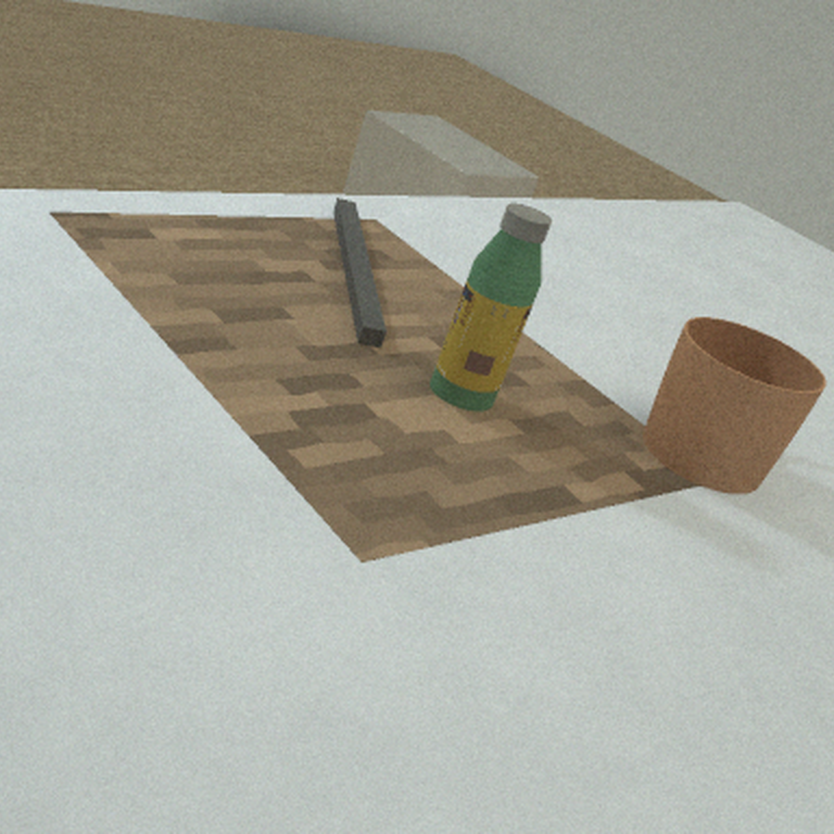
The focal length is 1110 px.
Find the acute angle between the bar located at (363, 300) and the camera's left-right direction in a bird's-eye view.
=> Roughly 82°
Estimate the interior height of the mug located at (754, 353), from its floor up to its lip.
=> Roughly 7.9 cm
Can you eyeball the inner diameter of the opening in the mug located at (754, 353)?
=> Roughly 9.5 cm
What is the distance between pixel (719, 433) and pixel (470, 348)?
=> Roughly 17.1 cm
